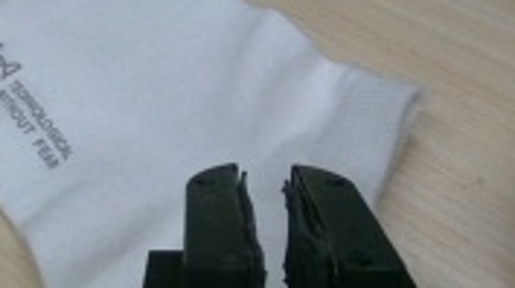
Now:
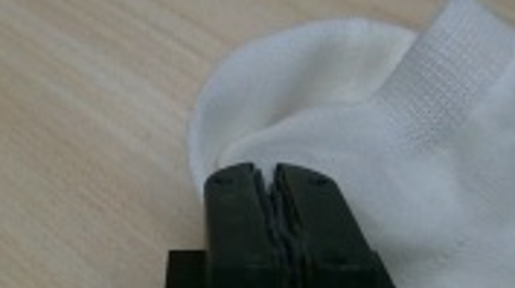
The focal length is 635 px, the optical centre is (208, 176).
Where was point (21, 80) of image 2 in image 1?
out of view
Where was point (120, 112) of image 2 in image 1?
out of view
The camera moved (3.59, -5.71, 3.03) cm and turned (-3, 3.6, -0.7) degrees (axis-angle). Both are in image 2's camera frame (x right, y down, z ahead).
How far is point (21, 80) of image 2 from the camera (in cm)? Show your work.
Match in image 1: out of view, so can't triangulate
Depth ~ 15.0 cm
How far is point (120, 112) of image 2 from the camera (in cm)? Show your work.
Match in image 1: out of view, so can't triangulate
Depth ~ 14.5 cm
